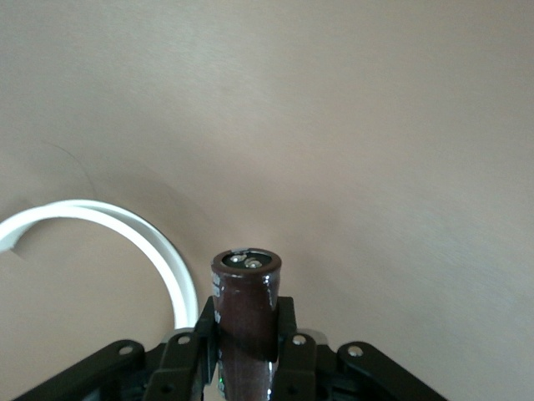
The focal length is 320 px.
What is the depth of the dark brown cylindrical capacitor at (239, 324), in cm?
13.2
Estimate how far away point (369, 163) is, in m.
0.217
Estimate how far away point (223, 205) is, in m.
0.229
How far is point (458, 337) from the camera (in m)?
0.237
